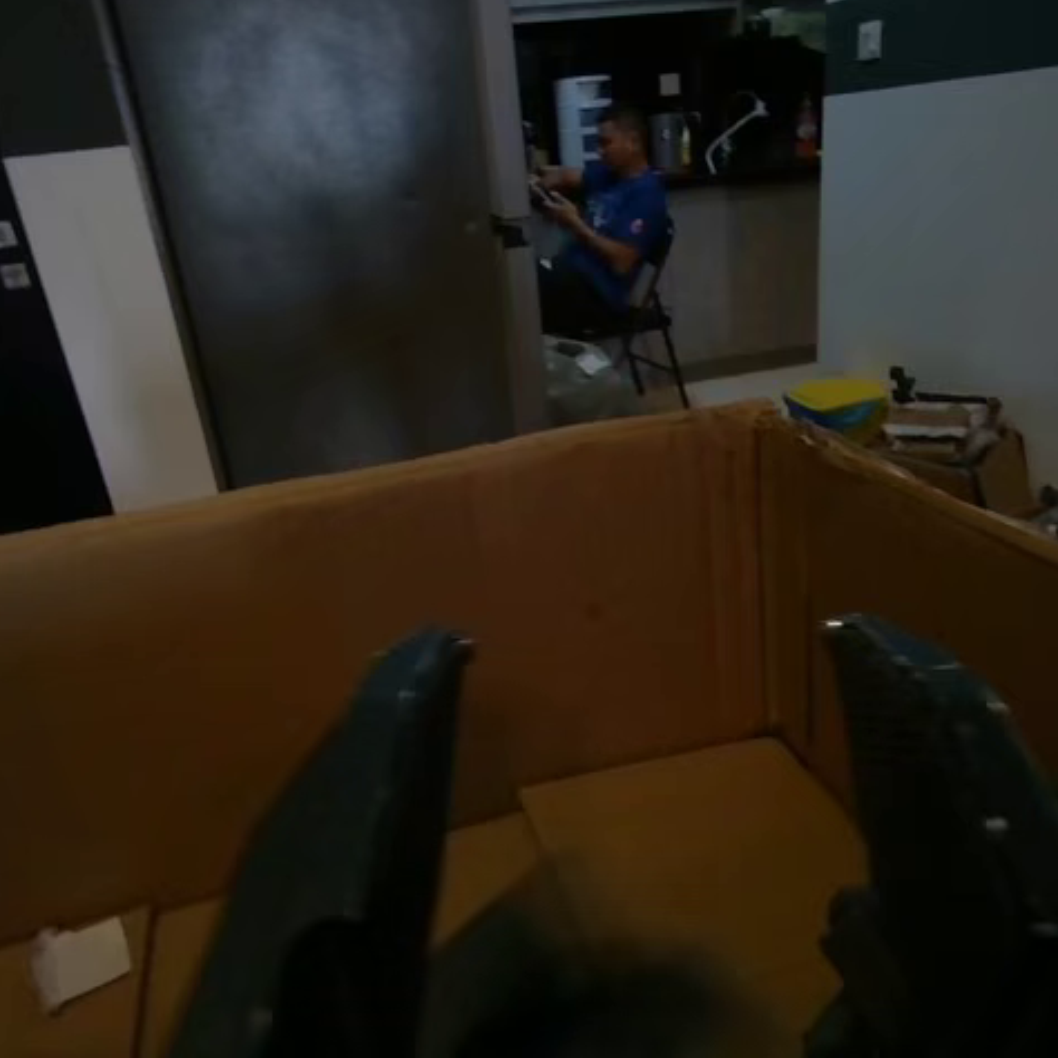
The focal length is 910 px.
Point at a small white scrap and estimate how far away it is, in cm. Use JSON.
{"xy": [68, 960], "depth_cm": 47.1}
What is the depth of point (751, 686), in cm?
55.4
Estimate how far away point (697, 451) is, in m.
0.511
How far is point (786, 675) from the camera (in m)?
0.525
